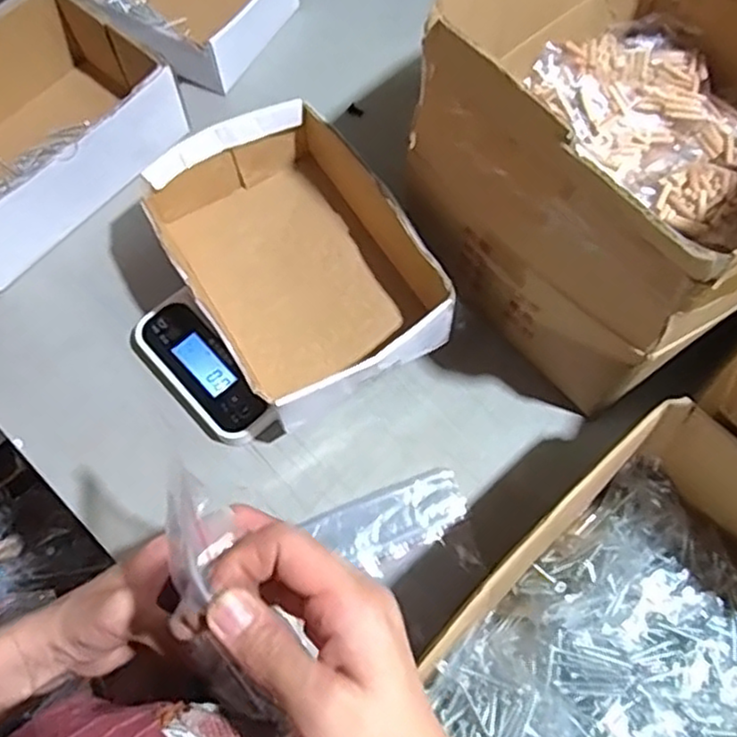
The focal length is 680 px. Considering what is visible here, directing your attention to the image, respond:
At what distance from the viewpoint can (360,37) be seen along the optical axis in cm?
78.8

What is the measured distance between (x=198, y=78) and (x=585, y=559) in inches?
22.84

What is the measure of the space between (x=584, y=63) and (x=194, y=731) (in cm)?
60.2

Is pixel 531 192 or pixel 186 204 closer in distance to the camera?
pixel 531 192

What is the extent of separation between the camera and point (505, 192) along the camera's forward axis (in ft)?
1.53

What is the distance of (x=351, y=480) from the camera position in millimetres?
558

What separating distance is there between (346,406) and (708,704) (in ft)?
1.10

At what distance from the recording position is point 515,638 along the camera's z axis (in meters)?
0.47

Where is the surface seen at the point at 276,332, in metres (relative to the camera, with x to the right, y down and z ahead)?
(-0.078, -0.030, 0.575)

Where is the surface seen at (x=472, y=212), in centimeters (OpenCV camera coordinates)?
(7.8, -11.7, 51.1)

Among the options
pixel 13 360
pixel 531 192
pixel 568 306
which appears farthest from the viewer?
pixel 13 360

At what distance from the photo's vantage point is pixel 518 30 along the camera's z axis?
1.799ft

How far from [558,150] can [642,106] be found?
27.9cm

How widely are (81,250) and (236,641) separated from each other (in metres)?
0.49

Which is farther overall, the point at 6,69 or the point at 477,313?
the point at 6,69

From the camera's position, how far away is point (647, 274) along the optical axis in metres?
0.41

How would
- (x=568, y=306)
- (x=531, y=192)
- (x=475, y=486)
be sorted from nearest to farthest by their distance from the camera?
(x=531, y=192), (x=568, y=306), (x=475, y=486)

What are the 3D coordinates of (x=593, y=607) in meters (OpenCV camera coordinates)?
(0.152, 0.161, 0.460)

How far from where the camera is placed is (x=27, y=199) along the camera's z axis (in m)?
0.58

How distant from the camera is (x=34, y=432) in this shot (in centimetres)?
58.6

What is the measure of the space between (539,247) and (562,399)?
0.501 ft

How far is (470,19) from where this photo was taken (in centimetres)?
46.3

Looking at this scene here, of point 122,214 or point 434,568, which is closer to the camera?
point 434,568
